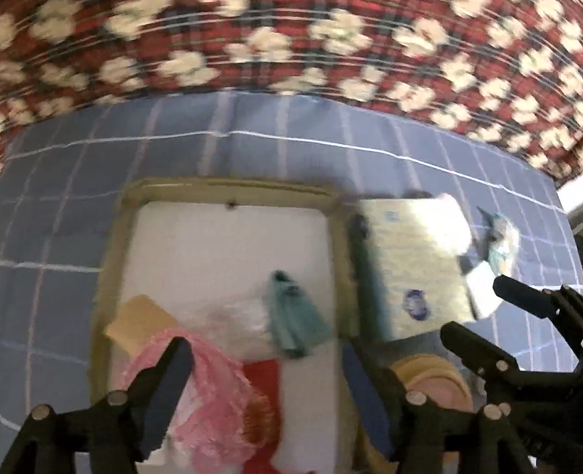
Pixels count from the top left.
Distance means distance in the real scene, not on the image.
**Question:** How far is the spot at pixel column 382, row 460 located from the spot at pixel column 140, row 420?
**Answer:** The vector from the spot at pixel column 382, row 460 to the spot at pixel column 140, row 420 has a length of 19.0 cm.

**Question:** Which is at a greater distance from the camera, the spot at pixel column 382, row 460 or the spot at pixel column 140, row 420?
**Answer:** Between the spot at pixel column 382, row 460 and the spot at pixel column 140, row 420, the object deeper in the scene is the spot at pixel column 382, row 460.

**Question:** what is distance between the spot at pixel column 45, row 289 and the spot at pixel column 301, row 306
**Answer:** The distance separating the spot at pixel column 45, row 289 and the spot at pixel column 301, row 306 is roughly 26.0 cm.

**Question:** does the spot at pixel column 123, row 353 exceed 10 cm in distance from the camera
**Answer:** yes

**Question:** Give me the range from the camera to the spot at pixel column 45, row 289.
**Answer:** The spot at pixel column 45, row 289 appears at a camera distance of 20.3 cm.

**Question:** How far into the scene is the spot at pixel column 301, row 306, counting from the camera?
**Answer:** The spot at pixel column 301, row 306 is at a depth of 21.5 cm.

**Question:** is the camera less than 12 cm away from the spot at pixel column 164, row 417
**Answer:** yes

